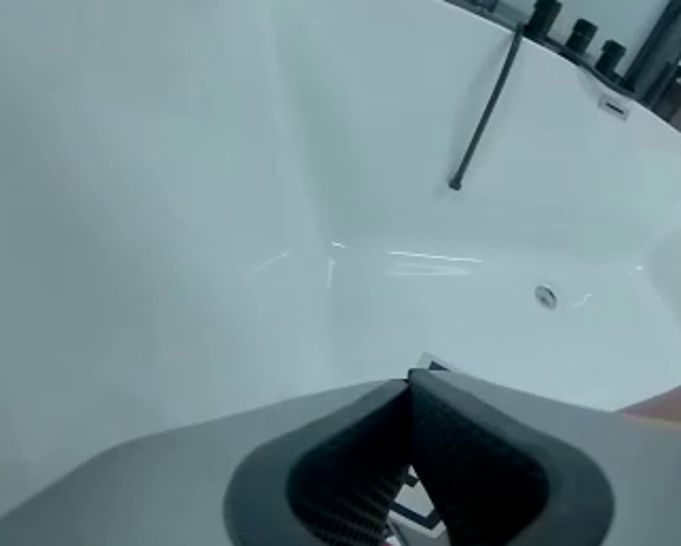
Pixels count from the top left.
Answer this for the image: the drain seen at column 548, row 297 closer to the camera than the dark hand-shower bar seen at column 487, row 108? Nope
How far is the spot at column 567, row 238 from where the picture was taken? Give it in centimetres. Roughly 63 cm from the viewpoint.
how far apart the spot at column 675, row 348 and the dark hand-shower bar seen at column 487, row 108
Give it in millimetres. Approximately 869 mm.
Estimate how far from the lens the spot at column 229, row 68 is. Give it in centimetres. The spot at column 229, row 68 sits about 37 cm away.
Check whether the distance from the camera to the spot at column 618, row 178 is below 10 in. Nope
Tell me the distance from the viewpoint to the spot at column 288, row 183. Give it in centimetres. It's roughly 46 cm from the lens.
